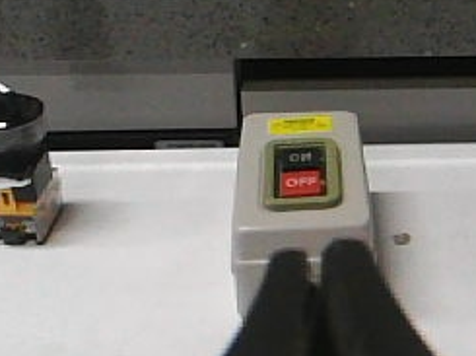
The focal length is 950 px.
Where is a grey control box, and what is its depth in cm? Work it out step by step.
Pixel: (302, 181)
Opposite edges: (234, 215), (370, 205)
Span in pixels = sqrt((370 - 234)**2 + (215 - 205)**2) = 136 px
Physical span ~ 5.6 cm
Depth = focal length * physical span / span in pixels = 950 * 5.6 / 136 = 39.1 cm
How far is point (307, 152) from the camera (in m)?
0.428
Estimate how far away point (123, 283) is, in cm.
43.0
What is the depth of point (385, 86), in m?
0.536
